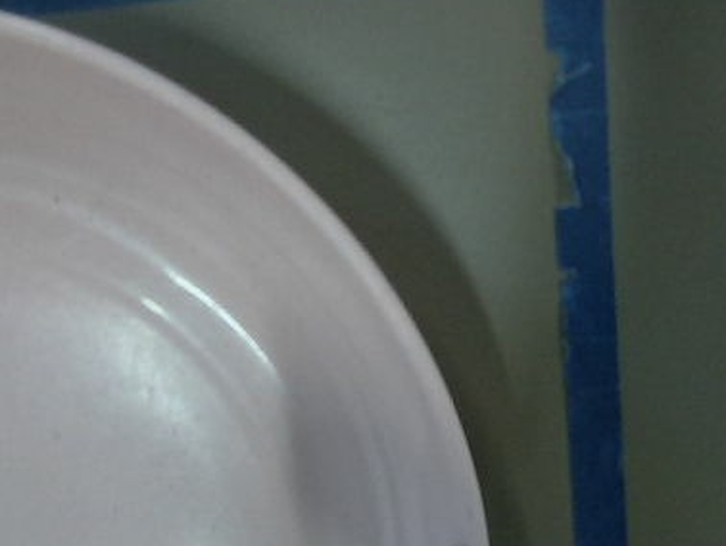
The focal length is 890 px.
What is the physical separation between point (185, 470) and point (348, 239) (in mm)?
59

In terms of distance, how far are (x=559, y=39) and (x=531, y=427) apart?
0.073 metres

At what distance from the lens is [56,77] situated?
14.7 centimetres

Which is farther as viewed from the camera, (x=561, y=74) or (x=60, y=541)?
(x=60, y=541)

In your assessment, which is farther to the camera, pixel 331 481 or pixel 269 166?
pixel 331 481

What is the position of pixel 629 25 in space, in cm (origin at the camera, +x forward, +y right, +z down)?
(15.5, 4.7, -4.4)

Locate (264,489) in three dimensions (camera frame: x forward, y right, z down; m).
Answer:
(0.173, -0.019, 0.042)

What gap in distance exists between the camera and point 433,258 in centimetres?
16.6

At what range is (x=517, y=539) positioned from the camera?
0.577ft

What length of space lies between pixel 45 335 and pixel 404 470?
0.072m

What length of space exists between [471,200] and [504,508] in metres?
0.062

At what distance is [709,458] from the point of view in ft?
0.554

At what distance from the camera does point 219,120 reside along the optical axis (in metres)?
0.147

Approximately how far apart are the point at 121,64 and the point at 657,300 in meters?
0.103

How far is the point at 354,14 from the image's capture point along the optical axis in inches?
6.27

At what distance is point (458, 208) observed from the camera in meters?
0.164

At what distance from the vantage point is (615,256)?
16.3 cm

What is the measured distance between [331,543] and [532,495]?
0.133ft

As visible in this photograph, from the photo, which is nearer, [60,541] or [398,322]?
[398,322]

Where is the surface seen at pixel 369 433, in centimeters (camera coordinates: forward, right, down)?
(16.2, 0.1, 2.9)

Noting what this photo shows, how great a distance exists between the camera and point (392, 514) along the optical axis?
0.164m
